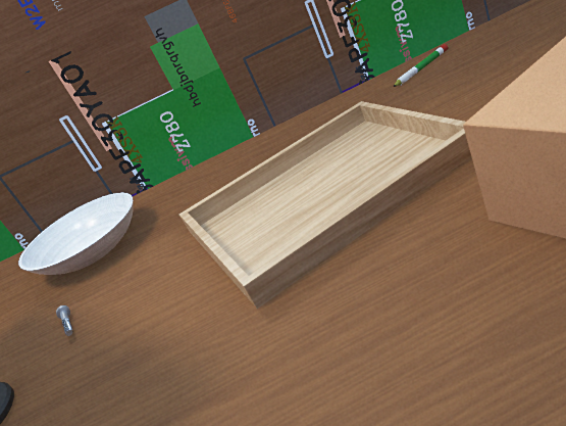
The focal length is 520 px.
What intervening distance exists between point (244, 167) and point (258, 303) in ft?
0.859

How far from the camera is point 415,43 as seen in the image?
78.3 centimetres

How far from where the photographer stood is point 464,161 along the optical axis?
0.423 metres

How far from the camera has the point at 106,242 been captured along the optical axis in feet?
1.743

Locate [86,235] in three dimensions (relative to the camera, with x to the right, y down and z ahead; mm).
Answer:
(-226, 25, 615)

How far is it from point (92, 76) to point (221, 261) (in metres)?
0.425

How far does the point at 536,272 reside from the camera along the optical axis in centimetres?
29.6

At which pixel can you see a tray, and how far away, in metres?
(321,192), 0.474 metres

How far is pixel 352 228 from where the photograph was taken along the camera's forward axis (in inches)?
15.51

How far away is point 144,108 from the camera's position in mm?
739

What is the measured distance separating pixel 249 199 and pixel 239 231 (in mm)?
55

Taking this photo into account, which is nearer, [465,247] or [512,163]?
[512,163]

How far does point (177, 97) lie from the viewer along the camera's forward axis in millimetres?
742

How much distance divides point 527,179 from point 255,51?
1.698 ft

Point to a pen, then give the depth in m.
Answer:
[420, 65], 0.630 m

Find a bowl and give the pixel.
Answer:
(80, 236)

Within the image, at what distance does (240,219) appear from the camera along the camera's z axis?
49.7 cm

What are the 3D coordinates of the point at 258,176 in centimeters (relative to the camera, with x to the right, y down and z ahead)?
(-2.5, -3.7, 53.2)
